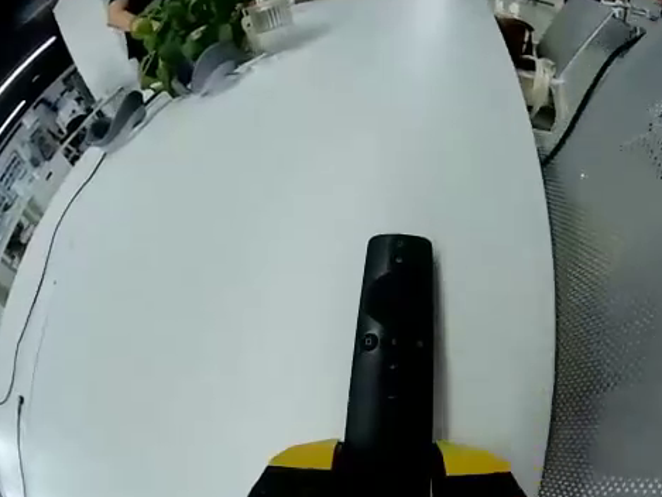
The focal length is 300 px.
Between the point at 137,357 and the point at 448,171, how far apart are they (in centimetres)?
28.3

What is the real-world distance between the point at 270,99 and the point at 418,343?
1.183 feet

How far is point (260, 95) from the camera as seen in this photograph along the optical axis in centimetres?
37.6

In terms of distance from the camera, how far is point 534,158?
0.200 metres

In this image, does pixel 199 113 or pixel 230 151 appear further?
pixel 199 113

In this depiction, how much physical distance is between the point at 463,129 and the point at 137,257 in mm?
331

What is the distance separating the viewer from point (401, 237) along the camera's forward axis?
0.468 ft

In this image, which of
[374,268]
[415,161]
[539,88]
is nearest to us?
[374,268]

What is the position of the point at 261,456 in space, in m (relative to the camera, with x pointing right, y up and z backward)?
(-0.044, -0.111, -0.133)

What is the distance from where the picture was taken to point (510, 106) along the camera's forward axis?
0.249 metres

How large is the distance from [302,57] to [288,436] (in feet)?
1.739

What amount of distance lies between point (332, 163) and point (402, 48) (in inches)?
11.79

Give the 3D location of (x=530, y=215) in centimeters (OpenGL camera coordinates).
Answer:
(13.4, 2.8, -17.2)

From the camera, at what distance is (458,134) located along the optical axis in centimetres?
23.2

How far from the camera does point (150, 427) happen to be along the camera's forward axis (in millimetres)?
158

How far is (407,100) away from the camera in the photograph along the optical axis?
0.280 metres

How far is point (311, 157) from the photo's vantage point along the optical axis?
255mm

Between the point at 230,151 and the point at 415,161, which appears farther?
the point at 230,151

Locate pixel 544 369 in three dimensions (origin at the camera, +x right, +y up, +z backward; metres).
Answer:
(0.111, -0.062, -0.118)

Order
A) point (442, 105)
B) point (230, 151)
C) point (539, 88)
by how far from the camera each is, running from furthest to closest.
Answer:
point (539, 88) > point (230, 151) > point (442, 105)

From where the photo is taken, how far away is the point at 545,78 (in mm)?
620

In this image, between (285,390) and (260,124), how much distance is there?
0.927 feet

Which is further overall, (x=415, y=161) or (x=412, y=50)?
(x=412, y=50)
